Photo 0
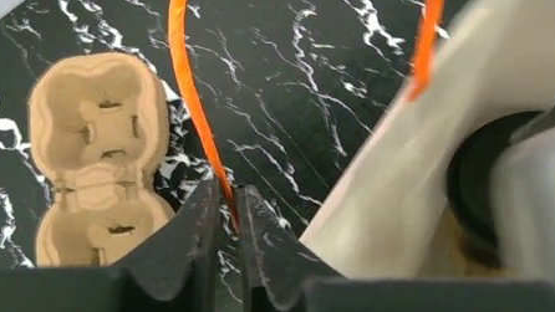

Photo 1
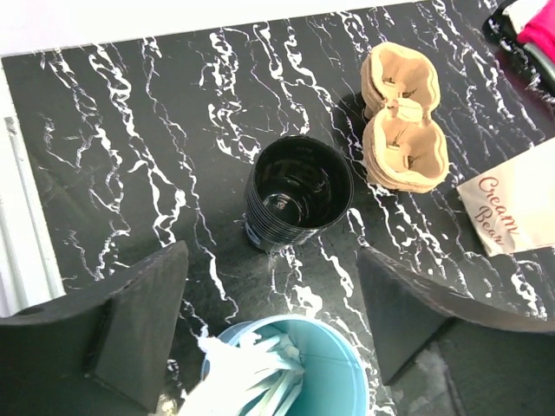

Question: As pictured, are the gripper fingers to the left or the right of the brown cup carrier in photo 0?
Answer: right

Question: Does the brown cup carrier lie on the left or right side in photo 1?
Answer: right

